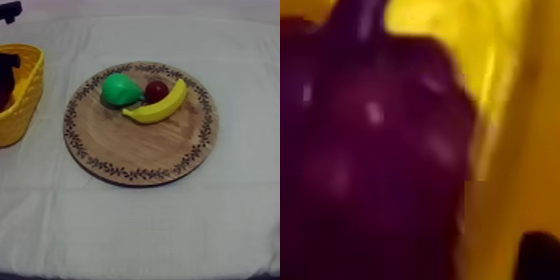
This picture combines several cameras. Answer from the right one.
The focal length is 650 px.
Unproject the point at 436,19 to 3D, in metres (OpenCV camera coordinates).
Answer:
(0.006, -0.040, 0.215)

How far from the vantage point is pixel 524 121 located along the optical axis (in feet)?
0.74

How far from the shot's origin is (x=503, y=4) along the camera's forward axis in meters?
0.22

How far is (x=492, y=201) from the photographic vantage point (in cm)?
23.2

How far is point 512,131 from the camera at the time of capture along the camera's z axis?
0.23 meters

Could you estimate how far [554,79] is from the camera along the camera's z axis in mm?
215

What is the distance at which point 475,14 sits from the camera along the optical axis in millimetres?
218

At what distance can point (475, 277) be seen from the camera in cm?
23.6

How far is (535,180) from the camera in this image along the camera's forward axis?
22.1cm

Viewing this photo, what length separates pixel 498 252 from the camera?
0.23m
